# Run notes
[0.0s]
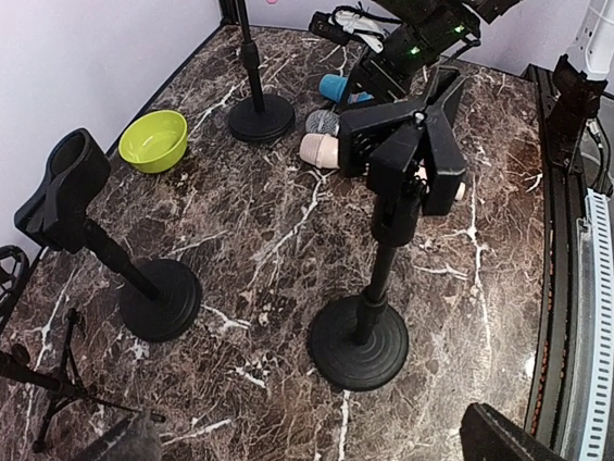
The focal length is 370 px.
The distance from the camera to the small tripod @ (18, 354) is 25 cm.
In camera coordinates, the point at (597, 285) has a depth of 41 cm.
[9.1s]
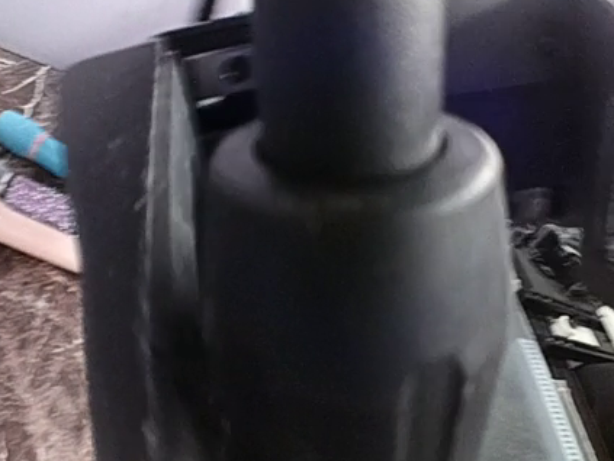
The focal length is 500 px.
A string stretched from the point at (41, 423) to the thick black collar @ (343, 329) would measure 41 cm.
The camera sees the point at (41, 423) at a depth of 35 cm.
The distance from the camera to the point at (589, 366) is 81 cm.
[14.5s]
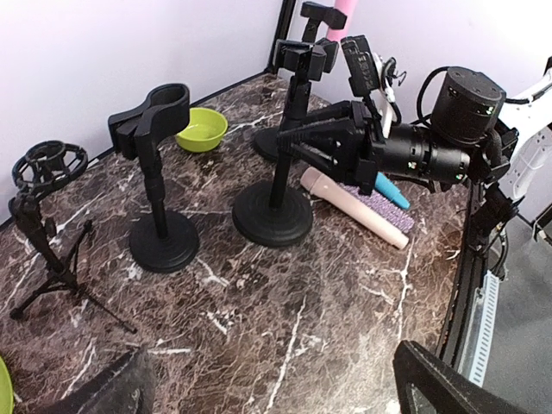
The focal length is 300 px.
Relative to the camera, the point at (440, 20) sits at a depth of 56 cm.
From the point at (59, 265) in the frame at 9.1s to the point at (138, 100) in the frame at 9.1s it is 46 cm.
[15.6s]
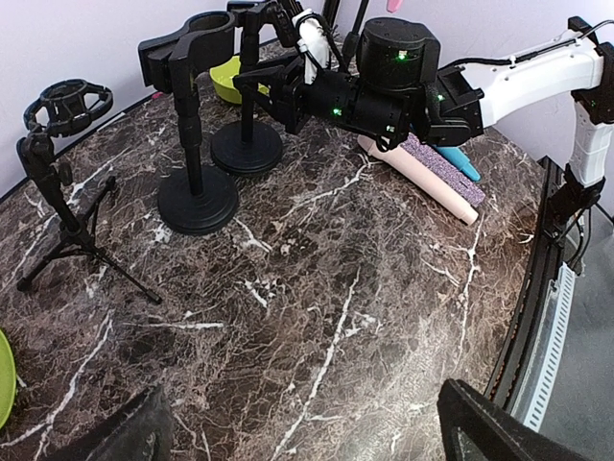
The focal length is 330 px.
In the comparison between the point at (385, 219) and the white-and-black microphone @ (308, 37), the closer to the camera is the white-and-black microphone @ (308, 37).
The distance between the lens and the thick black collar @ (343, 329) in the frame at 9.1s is 4 cm.
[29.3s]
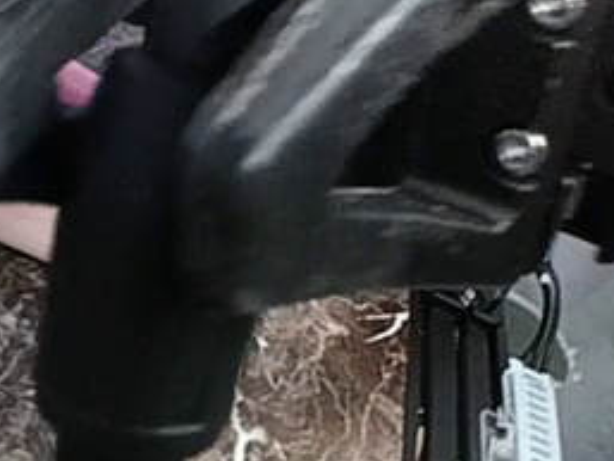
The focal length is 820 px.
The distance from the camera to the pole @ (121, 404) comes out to 9 cm.
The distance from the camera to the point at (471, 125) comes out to 11 cm.
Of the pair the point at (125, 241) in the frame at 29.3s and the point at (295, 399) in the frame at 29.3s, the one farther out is the point at (295, 399) in the frame at 29.3s.
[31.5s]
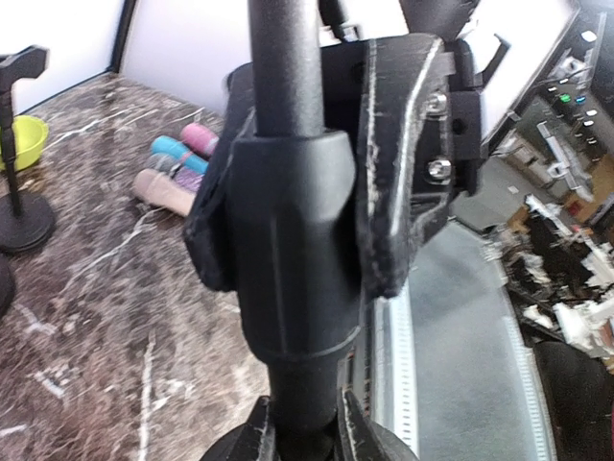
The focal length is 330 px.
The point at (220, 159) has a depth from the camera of 7 cm.
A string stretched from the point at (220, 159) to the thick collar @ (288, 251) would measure 3 cm.
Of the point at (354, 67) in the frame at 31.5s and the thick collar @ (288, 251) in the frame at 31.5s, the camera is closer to the thick collar @ (288, 251) in the frame at 31.5s.
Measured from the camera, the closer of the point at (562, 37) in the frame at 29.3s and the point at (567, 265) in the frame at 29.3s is the point at (562, 37) in the frame at 29.3s.
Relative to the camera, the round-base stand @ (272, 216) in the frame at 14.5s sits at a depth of 38 cm.
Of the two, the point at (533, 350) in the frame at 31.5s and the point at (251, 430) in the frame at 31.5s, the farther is the point at (533, 350) in the frame at 31.5s.
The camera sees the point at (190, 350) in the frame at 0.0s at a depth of 41 cm.
